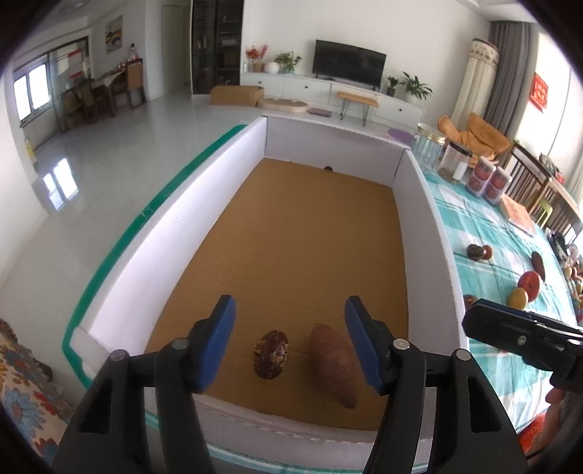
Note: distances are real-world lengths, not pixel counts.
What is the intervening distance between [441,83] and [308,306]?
3.13 m

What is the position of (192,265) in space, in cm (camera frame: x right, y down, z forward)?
(-12.1, 3.1, 26.3)

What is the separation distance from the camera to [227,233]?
0.30 metres

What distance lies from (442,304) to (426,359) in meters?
0.14

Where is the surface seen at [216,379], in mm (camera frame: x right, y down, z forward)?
(-70, 134, 181)

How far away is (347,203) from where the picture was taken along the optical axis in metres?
0.38

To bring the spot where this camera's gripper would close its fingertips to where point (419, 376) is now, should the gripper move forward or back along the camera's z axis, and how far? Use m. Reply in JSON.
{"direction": "back", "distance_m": 0.075}

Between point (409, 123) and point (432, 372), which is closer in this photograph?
point (432, 372)

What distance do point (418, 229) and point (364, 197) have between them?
0.14 m

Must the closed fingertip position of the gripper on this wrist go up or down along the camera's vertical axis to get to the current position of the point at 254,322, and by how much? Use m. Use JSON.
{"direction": "down", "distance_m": 0.052}

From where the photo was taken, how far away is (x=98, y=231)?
40.45 inches

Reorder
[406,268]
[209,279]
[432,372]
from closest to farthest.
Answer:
[432,372], [209,279], [406,268]

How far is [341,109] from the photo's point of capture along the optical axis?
2315 mm

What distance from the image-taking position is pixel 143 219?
0.30m

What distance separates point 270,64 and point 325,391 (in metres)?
3.04

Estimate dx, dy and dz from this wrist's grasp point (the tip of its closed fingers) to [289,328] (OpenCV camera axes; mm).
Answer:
(1, 58, 97)

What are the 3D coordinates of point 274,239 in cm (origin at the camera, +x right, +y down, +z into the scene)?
(-1.9, -0.3, 30.7)

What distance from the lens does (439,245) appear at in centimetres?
20.6

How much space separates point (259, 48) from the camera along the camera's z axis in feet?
6.70

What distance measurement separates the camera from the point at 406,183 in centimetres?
34.4

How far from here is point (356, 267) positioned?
288 mm

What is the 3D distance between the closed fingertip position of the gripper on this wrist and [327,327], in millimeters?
117

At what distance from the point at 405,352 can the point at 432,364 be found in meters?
0.01

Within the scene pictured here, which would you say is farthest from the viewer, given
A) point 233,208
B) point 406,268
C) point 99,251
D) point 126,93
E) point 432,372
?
point 126,93

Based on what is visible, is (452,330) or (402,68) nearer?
(452,330)

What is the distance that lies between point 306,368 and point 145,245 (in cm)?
19.2

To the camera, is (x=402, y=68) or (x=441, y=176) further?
(x=402, y=68)
